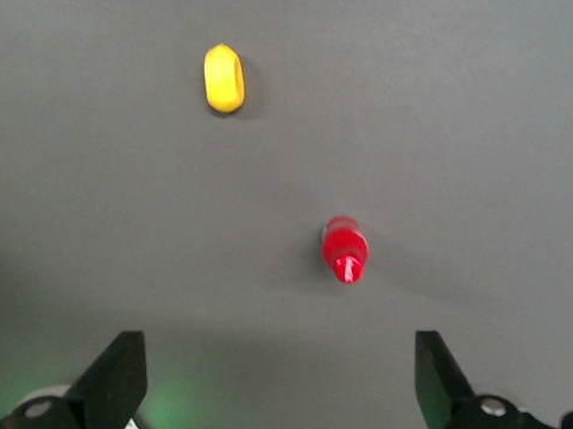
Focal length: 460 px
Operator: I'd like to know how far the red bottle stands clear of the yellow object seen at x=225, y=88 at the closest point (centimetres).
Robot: ~18.0 cm
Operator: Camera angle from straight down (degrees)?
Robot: ~9 degrees
